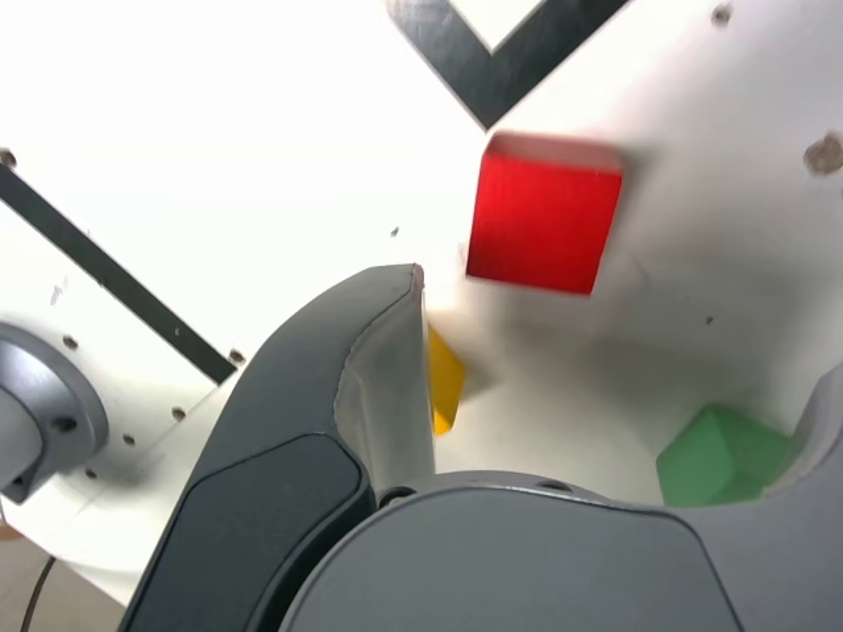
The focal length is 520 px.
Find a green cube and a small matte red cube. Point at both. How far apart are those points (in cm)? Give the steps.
Green cube: pixel (721, 461), depth: about 19.1 cm
Small matte red cube: pixel (548, 191), depth: about 14.9 cm
Offset in the image plane: about 11.8 cm
Depth offset = 19.1 - 14.9 = 4.2 cm
Straight-line distance = sqrt(offset in the image plane^2 + depth offset^2) = sqrt(11.8^2 + 4.2^2) = 12.5 cm
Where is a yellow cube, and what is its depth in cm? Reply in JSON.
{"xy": [445, 368], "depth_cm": 22.1}
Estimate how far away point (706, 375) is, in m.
0.208
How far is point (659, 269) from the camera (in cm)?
19.1
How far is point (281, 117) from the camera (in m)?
0.195
